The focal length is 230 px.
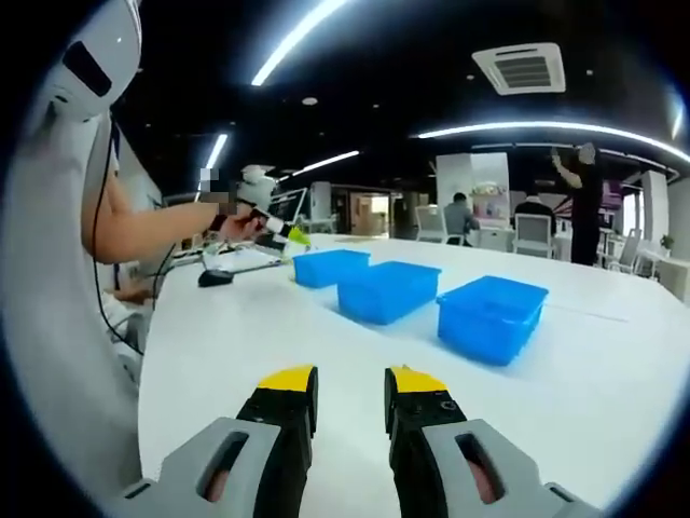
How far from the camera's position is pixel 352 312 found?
1.164 feet

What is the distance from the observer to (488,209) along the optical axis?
329.0cm

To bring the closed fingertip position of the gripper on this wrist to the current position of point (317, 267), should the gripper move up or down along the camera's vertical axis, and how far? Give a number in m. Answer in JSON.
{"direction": "up", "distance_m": 0.041}

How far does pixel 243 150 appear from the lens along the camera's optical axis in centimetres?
405.6

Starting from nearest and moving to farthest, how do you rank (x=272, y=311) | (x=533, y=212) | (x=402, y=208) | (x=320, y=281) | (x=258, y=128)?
1. (x=272, y=311)
2. (x=320, y=281)
3. (x=533, y=212)
4. (x=258, y=128)
5. (x=402, y=208)

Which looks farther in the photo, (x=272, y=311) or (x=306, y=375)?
(x=272, y=311)

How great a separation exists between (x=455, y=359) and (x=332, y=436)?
158mm

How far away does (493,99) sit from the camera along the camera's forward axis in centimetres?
201.4

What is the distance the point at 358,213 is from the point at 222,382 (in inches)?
181.90

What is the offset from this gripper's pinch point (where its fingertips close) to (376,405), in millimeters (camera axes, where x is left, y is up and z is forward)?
(-11, -68, 38)

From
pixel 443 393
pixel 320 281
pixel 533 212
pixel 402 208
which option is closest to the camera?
pixel 443 393

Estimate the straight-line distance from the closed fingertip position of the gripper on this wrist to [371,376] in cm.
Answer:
9.9

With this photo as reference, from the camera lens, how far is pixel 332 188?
4.66 meters

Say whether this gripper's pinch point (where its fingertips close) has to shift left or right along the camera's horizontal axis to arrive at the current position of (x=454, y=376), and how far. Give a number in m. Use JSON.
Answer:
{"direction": "right", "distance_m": 0.093}

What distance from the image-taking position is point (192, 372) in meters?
0.18

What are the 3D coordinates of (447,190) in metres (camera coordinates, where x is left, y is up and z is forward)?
(-2.134, 1.536, 4.516)

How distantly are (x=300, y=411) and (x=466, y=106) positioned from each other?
3668 mm

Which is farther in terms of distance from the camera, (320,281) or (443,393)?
(320,281)

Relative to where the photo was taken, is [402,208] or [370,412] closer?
[370,412]

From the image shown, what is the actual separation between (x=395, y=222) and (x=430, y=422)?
4656 millimetres

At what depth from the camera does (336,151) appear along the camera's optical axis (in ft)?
14.67

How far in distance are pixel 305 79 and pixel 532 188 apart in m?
4.69

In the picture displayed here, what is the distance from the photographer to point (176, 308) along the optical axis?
1.135 feet

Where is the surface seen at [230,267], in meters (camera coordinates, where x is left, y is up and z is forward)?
(0.389, -0.022, 0.663)

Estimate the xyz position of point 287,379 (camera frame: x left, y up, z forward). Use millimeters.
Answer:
(28, -53, 89)

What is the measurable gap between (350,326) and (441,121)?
392.8 centimetres

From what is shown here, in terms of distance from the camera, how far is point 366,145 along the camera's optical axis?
429.8 centimetres
